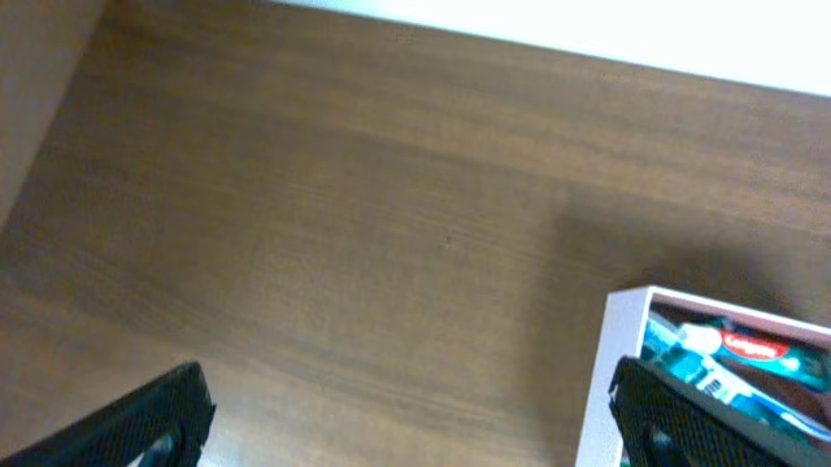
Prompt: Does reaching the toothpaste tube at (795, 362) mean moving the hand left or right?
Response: Right

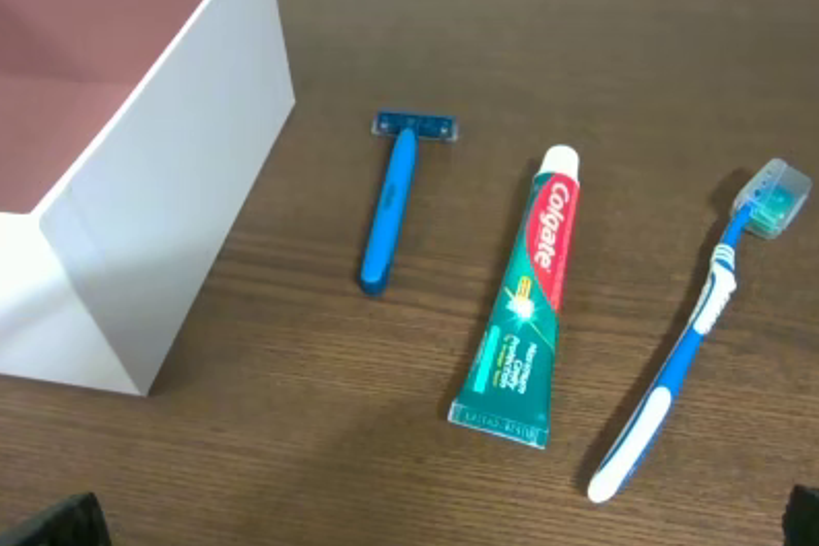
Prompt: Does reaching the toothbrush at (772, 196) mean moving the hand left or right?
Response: Right

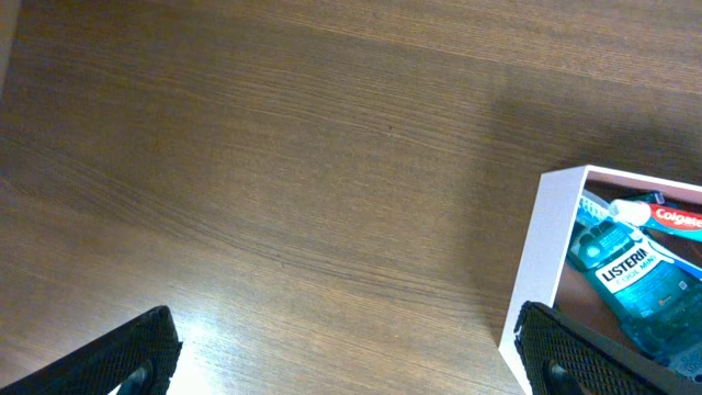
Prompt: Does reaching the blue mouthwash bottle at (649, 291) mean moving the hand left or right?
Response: Right

